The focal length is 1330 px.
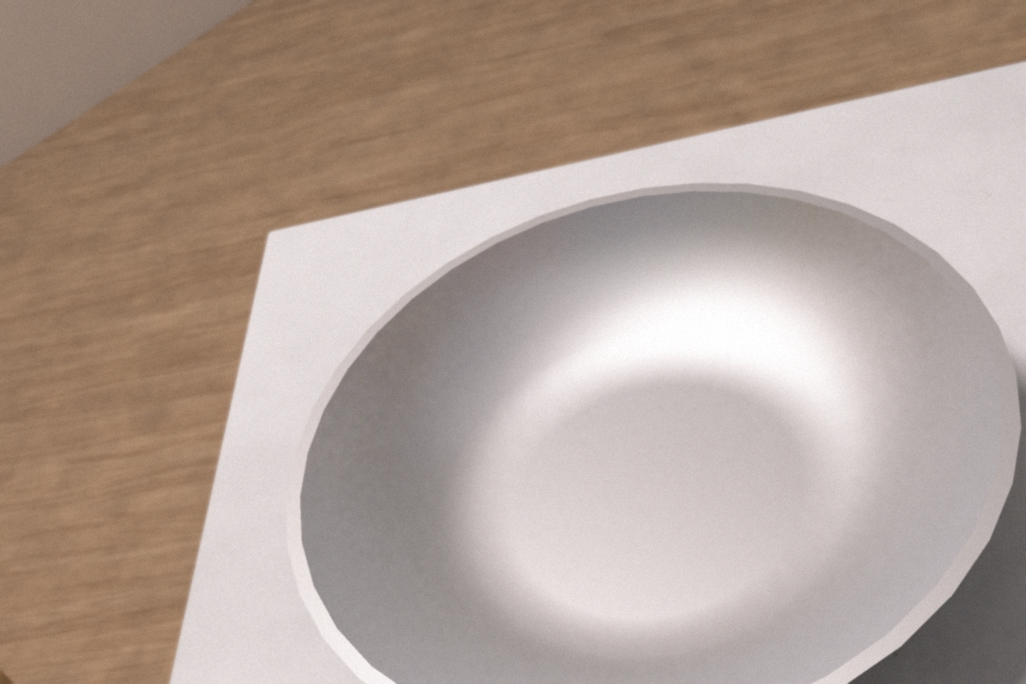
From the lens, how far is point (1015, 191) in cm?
32.0

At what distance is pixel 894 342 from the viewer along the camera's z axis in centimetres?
27.6

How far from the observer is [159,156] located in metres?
2.282

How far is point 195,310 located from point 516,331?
168.9 cm

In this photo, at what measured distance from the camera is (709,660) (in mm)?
246

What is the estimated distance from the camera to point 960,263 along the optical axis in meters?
0.308

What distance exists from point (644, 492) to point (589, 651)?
0.039 m

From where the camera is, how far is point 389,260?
1.212ft

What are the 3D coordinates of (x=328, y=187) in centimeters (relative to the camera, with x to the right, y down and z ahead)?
(-28.7, -24.1, 207.0)

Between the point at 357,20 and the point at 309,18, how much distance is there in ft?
0.380

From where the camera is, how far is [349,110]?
2215mm

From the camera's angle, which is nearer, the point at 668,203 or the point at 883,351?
the point at 883,351

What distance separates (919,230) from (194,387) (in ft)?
5.209

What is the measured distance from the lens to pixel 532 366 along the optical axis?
312mm

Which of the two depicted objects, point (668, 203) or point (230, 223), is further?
point (230, 223)

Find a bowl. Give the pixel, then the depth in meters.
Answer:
(657, 450), 0.288 meters

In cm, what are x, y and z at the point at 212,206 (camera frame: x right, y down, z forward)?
(-47.9, -21.7, 212.3)

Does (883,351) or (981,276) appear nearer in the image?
(883,351)
